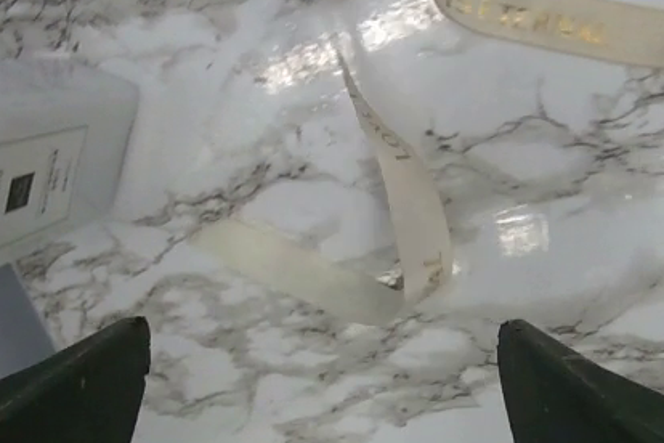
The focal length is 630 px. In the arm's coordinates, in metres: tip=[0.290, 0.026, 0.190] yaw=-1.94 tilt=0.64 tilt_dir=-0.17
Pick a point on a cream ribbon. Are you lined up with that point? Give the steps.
Cream ribbon: at (520, 12)
Where the gripper would land if lowered vertically: (386, 204)
Error right in the picture ≈ 0.059 m
Error up in the picture ≈ 0.091 m
Picture right, in the arm's axes = (cos(yaw), sin(yaw)) = (cos(-1.94), sin(-1.94)) = (-0.361, -0.933)
Picture up, in the arm's axes = (-sin(yaw), cos(yaw)) = (0.933, -0.361)
Move = error right × picture right + error up × picture up = 0.059 × (-0.361, -0.933) + 0.091 × (0.933, -0.361) = (0.064, -0.088) m
Target = tip + move = (0.290, 0.026) + (0.064, -0.088) = (0.354, -0.062) m
Length of the move = √(0.064² + (-0.088)²) = 0.109 m
Lined up (within 0.02 m)? 0.109 ≥ 0.02, so no
